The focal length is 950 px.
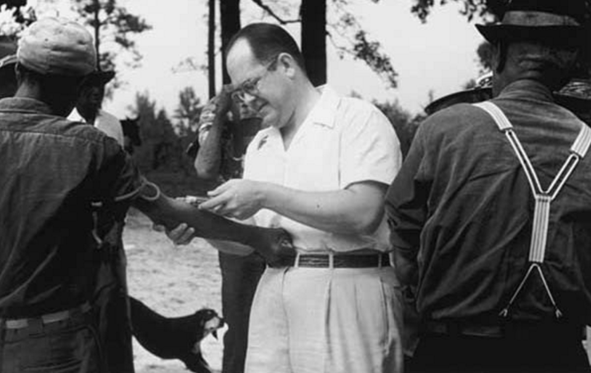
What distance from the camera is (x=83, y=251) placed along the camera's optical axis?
3256mm

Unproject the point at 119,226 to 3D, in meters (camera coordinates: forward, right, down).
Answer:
(5.53, -1.02, 0.23)

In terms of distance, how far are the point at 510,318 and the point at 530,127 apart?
23.2 inches

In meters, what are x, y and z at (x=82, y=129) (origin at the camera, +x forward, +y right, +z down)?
(3.19, -0.71, -0.19)

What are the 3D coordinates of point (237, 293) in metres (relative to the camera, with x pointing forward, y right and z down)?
(5.55, -0.34, 0.63)

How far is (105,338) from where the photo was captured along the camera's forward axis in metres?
5.32

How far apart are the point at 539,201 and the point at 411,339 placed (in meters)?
0.95

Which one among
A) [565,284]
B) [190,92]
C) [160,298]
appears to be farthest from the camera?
[190,92]

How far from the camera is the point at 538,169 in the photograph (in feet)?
9.40

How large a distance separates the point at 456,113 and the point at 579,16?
1.80 ft

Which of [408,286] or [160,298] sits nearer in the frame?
[408,286]

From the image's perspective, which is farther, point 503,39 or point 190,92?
point 190,92

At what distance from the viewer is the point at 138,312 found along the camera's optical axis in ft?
21.6

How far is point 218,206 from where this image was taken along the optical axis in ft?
11.6

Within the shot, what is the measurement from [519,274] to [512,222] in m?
0.16

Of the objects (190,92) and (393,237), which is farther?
(190,92)

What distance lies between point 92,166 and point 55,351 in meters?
0.65

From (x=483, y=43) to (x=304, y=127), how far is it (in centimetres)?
1019

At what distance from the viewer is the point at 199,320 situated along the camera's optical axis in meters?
6.62

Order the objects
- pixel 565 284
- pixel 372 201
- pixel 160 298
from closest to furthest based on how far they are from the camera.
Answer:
pixel 565 284, pixel 372 201, pixel 160 298

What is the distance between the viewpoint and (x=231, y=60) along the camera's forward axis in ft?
12.3

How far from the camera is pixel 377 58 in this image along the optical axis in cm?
1459

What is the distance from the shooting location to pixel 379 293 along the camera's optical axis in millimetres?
3531
